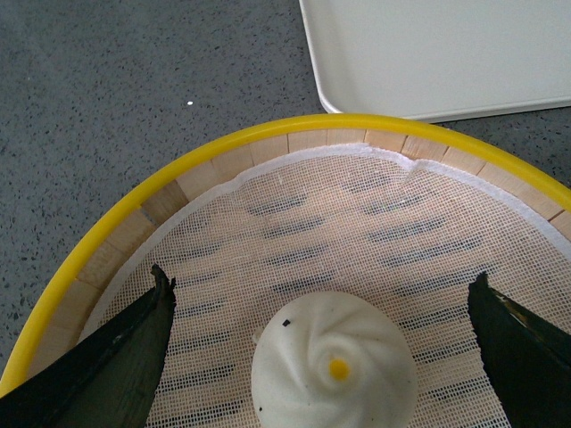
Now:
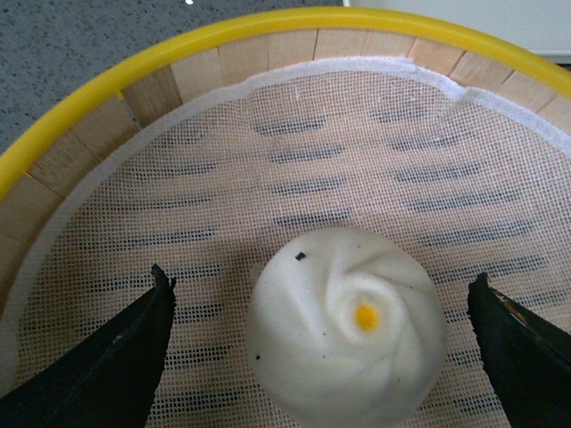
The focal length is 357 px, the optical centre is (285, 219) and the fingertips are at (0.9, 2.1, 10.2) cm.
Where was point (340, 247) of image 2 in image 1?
[318, 312]
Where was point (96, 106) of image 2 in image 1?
[123, 220]
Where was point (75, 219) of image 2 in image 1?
[112, 306]
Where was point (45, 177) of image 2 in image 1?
[88, 278]
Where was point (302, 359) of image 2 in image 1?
[292, 408]
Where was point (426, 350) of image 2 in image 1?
[395, 392]
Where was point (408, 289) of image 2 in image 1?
[374, 341]
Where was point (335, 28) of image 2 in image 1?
[301, 131]
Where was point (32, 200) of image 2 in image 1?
[80, 297]
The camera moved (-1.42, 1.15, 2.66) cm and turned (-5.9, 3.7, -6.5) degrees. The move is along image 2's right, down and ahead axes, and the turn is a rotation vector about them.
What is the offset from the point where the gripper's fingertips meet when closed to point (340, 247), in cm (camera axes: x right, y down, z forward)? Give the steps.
Same point in image 1: (318, 312)
Lens distortion: small
Corrected for the turn = (318, 312) rotated by (5.9, -3.7, 6.5) degrees = (286, 275)
Parallax in x = 286 - 340 = -54 px
Pixels from centre = 286 - 285 = 1 px
Depth = (focal length * move right - pixels from centre * move ahead) / parallax = (357 * (-1.42) - 1 * 2.66) / (-54) = (-506.94 - 2.66) / (-54) = -509.6 / (-54) = 9.4 cm
Right of the camera = (x - centre x) * depth / focal length = (340 - 285) * 9.4 / 357 = 1.4 cm
Down from the camera = (y - centre y) * depth / focal length = (247 - 219) * 9.4 / 357 = 0.7 cm
Offset = (right, down, depth) - fingertips = (1.4, 0.7, 9.4) - (0.9, 2.1, 10.2) = (0.5, -1.4, -0.8) cm
Between the fingers? maybe
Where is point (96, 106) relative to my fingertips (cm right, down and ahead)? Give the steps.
Same point in image 1: (123, 220)
Lens distortion: small
Corrected for the turn = (123, 220) rotated by (5.9, -3.7, 6.5) degrees = (96, 162)
Parallax in y = 162 - 106 = 56 px
Pixels from centre = 162 - 219 = -57 px
Depth = (focal length * move down - pixels from centre * move ahead) / parallax = (357 * 1.15 - (-57) * 2.66) / 56 = (410.55 - (-151.62)) / 56 = 562.17 / 56 = 10.0 cm
Right of the camera = (x - centre x) * depth / focal length = (96 - 285) * 10.0 / 357 = -5.3 cm
Down from the camera = (y - centre y) * depth / focal length = (106 - 219) * 10.0 / 357 = -3.2 cm
Offset = (right, down, depth) - fingertips = (-5.3, -3.2, 10.0) - (0.9, 2.1, 10.2) = (-6.2, -5.3, -0.2) cm
Between the fingers? no
